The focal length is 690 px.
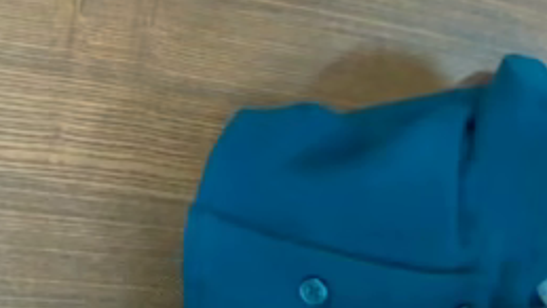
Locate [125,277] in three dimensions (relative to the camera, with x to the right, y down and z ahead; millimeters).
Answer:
(-73, 60, 333)

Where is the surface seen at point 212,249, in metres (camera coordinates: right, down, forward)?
(-0.028, 0.042, 0.309)

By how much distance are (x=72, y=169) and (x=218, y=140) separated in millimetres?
71

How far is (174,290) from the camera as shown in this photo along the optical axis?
0.34 meters

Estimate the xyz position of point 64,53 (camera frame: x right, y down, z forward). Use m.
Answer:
(-0.101, -0.048, 0.318)

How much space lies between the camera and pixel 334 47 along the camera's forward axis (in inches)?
14.86

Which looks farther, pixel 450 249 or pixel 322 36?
pixel 322 36

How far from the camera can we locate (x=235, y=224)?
0.31 m

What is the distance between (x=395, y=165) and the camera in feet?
1.07

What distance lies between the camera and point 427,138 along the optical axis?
1.108ft

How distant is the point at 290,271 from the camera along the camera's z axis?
0.31 m

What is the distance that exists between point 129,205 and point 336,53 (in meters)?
0.14

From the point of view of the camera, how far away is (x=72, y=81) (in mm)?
321

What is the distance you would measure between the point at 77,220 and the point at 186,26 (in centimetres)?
11.1

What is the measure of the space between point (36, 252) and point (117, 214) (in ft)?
0.14

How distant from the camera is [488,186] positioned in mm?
346

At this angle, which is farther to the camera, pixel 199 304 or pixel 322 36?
pixel 322 36

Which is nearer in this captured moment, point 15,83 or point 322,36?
point 15,83

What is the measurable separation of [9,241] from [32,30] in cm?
10.0

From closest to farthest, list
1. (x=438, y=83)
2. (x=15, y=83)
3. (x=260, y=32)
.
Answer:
(x=15, y=83), (x=260, y=32), (x=438, y=83)

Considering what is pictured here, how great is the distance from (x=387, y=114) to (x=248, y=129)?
7.7 cm

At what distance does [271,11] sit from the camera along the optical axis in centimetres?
36.2

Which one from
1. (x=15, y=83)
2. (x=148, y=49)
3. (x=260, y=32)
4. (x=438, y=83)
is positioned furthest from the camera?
(x=438, y=83)
